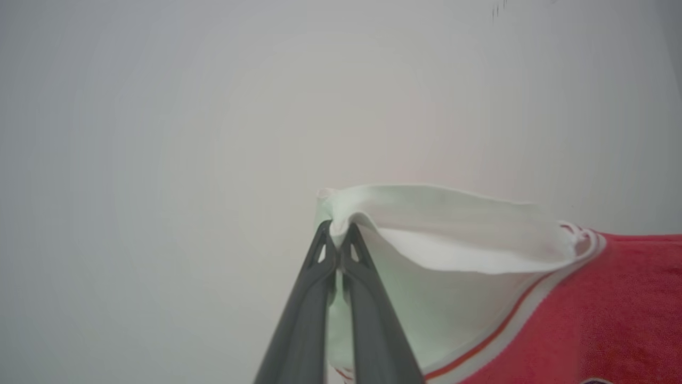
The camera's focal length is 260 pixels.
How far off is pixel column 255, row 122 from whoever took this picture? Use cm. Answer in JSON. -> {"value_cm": 31.4}
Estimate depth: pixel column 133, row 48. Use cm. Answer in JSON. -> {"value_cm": 29.2}
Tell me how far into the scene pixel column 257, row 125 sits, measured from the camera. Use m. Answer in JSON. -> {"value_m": 0.314}
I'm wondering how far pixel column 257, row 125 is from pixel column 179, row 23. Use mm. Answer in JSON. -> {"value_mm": 146}
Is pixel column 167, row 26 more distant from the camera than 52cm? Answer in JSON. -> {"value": false}
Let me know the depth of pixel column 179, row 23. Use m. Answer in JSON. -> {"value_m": 0.295}
